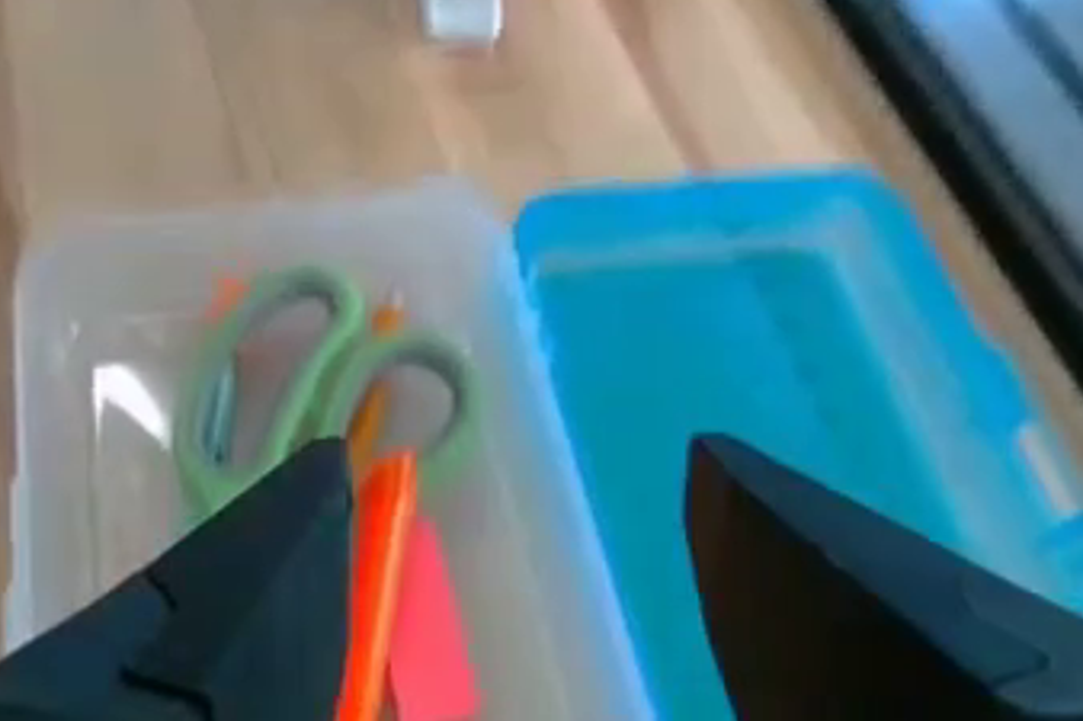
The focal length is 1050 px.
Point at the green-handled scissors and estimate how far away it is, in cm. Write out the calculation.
Position in the image: (357, 350)
Opposite edges: (187, 396), (470, 364)
Apparent span = sqrt((470 - 187)^2 + (396 - 364)^2) = 285 px
True span ≈ 7.6 cm
Distance = focal length * true span / apparent span = 1050 * 7.6 / 285 = 28.0 cm
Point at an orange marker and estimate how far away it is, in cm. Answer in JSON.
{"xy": [386, 504], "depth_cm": 25.5}
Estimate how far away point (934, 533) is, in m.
0.30
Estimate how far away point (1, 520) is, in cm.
26.5
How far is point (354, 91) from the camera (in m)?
0.36
